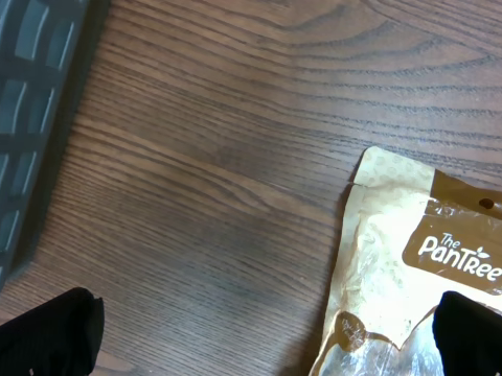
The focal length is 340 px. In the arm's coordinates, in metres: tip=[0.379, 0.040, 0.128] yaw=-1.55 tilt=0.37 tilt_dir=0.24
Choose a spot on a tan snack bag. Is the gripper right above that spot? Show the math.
Tan snack bag: at (447, 260)
Spot straight below the gripper: (275, 218)
Offset right in the picture ≈ 0.107 m
Offset up in the picture ≈ -0.019 m
Picture right, in the arm's axes = (cos(yaw), sin(yaw)) = (cos(-1.55), sin(-1.55)) = (0.021, -1.000)
Picture up, in the arm's axes = (-sin(yaw), cos(yaw)) = (1.000, 0.021)
Move = offset right × picture right + offset up × picture up = 0.107 × (0.021, -1.000) + (-0.019) × (1.000, 0.021) = (-0.017, -0.107) m
Goal = tip + move = (0.379, 0.040) + (-0.017, -0.107) = (0.362, -0.067) m
Length of the move = √((-0.017)² + (-0.107)²) = 0.108 m
Lined up (within 0.02 m)? 0.108 ≥ 0.02, so no
